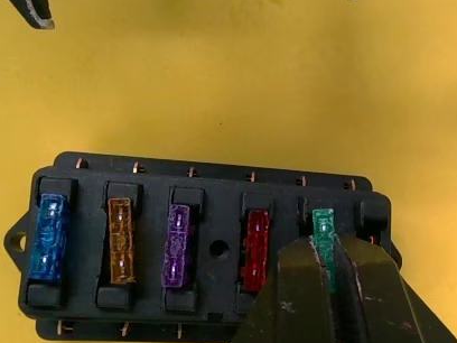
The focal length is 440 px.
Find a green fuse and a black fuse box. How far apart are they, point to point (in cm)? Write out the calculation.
Green fuse: at (324, 226), depth ~ 10.8 cm
Black fuse box: at (82, 307), depth ~ 10.6 cm
Difference in the image plane ~ 6.2 cm
Depth difference = 10.8 - 10.6 = 0.2 cm
Distance = sqrt(difference in the image plane**2 + depth difference**2) = sqrt(6.2**2 + 0.2**2) = 6.2 cm
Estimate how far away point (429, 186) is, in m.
0.149
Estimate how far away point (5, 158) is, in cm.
13.0
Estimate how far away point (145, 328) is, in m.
0.117
